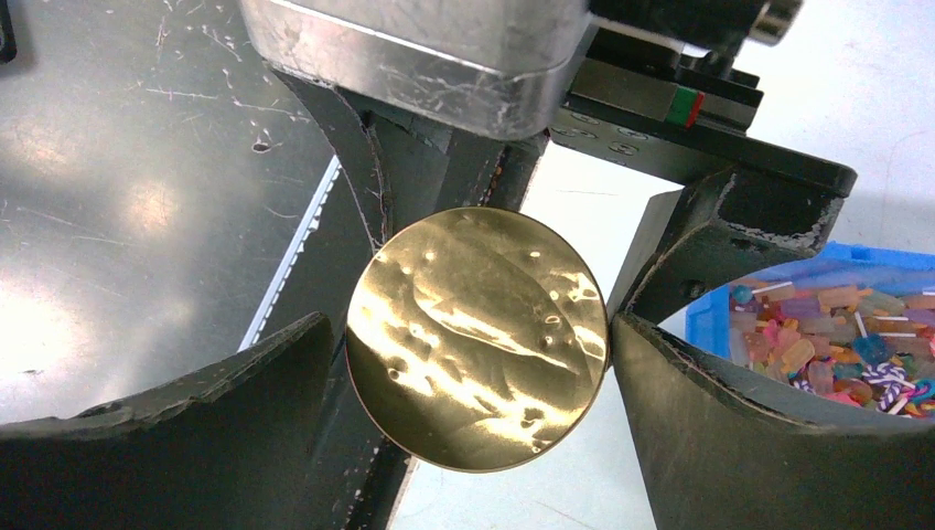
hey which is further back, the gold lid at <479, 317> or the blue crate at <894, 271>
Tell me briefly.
Probably the blue crate.
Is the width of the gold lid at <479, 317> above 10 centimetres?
No
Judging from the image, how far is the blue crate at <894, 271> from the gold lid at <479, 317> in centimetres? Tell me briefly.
Roughly 32.9 centimetres in a straight line.
